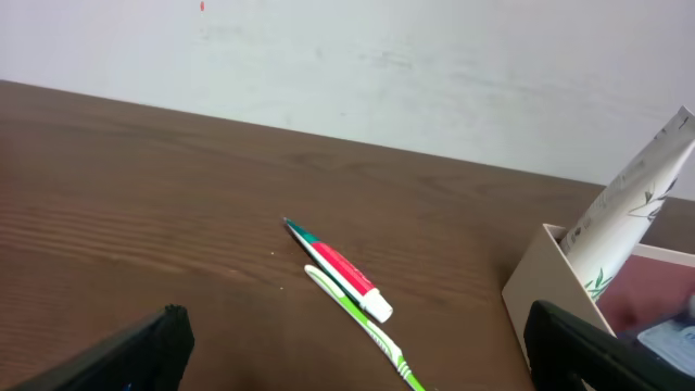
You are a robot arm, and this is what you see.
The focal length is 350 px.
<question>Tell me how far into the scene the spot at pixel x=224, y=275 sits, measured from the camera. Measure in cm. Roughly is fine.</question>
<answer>32 cm</answer>
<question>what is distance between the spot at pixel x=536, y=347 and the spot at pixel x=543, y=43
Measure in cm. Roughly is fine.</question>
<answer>58 cm</answer>
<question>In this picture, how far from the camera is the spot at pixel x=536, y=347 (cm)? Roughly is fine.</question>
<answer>9 cm</answer>
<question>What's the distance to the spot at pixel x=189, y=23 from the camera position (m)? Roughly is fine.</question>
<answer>0.53 m</answer>
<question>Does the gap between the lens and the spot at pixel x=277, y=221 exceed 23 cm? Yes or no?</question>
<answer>Yes</answer>
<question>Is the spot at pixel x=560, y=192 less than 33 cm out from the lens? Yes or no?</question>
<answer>No</answer>
